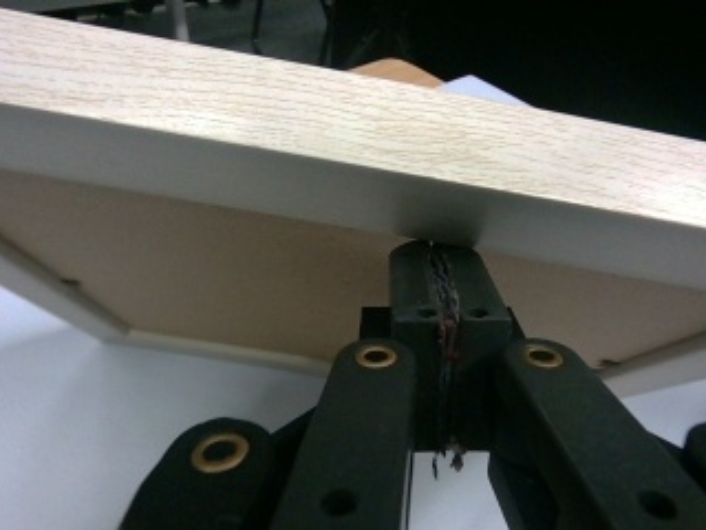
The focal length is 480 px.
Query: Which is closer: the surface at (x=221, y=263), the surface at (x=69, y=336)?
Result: Should be the surface at (x=221, y=263).
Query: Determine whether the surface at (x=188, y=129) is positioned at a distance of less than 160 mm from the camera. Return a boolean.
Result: true
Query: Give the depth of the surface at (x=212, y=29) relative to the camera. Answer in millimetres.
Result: 1890 mm.
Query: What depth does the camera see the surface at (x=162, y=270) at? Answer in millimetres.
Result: Looks like 180 mm.
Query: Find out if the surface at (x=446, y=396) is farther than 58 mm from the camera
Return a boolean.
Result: true
